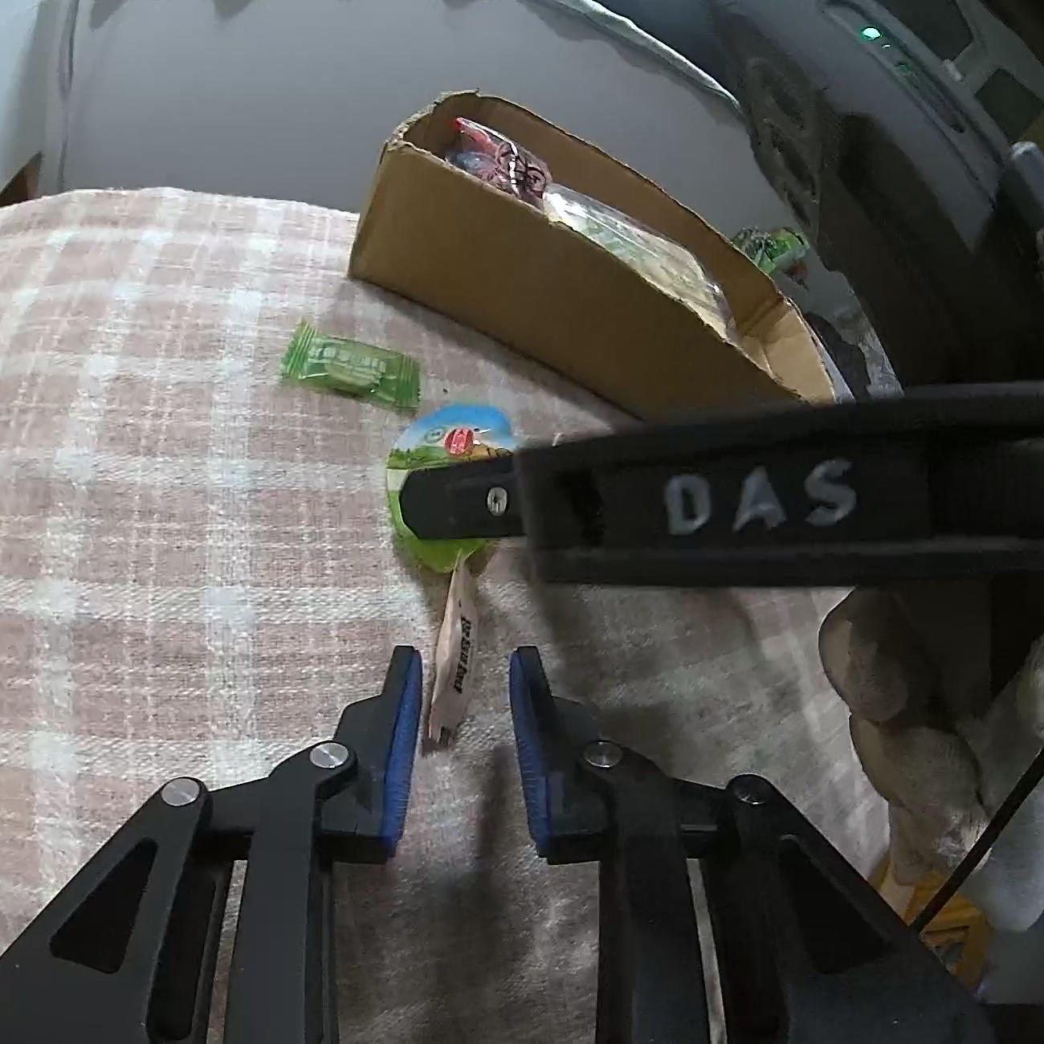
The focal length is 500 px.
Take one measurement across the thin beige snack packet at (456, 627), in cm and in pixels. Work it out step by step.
Physical span ~ 5.2 cm
Edges: (440, 745), (467, 557)
Apparent span = sqrt((467 - 440)**2 + (745 - 557)**2) = 190 px
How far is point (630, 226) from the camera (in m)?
0.207
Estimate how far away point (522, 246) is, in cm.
15.2
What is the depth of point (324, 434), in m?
0.146
